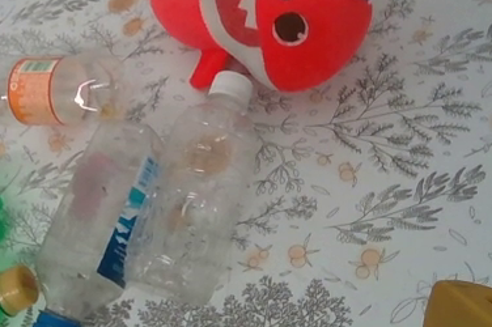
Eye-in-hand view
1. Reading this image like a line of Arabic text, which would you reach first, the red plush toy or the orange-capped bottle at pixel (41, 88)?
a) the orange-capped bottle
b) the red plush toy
b
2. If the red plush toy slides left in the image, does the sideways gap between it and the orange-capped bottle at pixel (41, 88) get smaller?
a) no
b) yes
b
